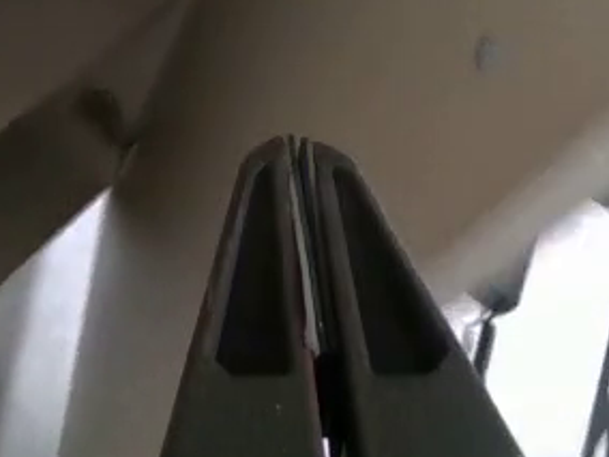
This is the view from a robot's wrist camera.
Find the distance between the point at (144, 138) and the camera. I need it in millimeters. About 624 mm.
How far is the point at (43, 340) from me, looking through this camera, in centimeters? The point at (43, 340) sits about 74.5 cm away.
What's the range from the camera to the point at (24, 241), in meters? It's about 0.653 m away.
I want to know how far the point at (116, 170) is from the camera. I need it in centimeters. Maybe 67.5 cm.
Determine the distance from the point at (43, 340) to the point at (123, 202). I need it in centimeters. Best guess: 20.4 cm.
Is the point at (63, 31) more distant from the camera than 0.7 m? No.
